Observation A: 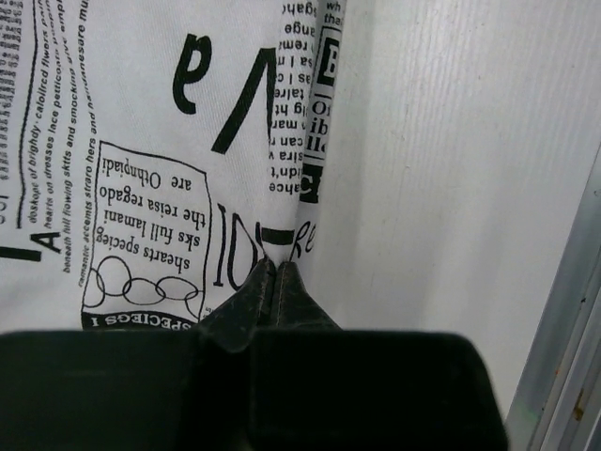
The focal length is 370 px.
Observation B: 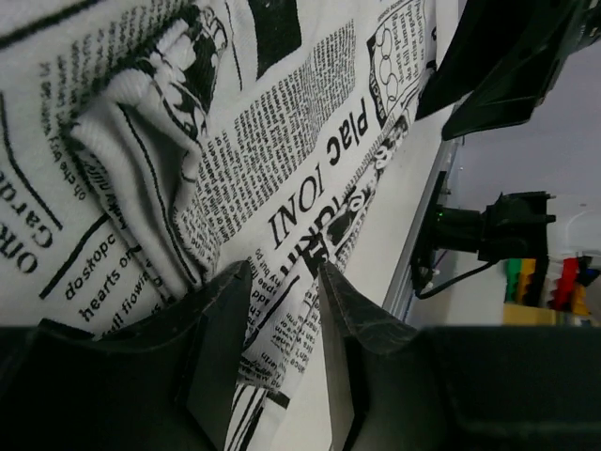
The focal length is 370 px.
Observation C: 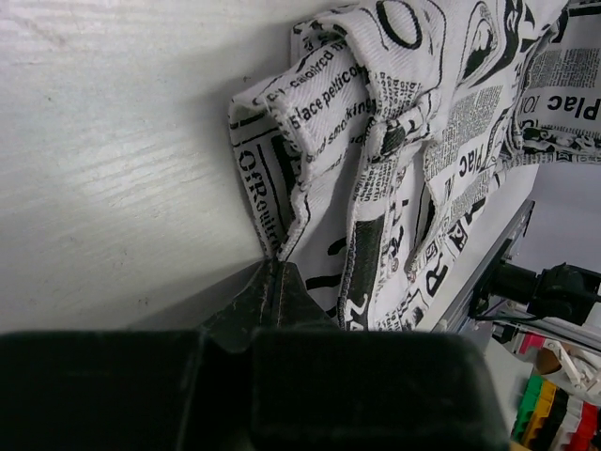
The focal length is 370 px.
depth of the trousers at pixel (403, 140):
128 mm
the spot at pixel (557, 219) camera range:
821 mm
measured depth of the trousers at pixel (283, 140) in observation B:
150 mm
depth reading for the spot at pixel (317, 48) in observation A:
167 mm
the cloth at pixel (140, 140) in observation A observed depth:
177 mm
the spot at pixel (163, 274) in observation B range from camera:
106 mm
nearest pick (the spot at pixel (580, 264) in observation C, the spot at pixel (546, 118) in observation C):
the spot at pixel (546, 118) in observation C
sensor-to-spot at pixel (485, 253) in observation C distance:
558 mm
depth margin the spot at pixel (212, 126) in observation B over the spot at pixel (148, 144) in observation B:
29 mm
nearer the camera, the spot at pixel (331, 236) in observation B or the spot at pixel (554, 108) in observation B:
the spot at pixel (331, 236) in observation B
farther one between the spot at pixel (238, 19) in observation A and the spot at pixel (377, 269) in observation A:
the spot at pixel (377, 269) in observation A
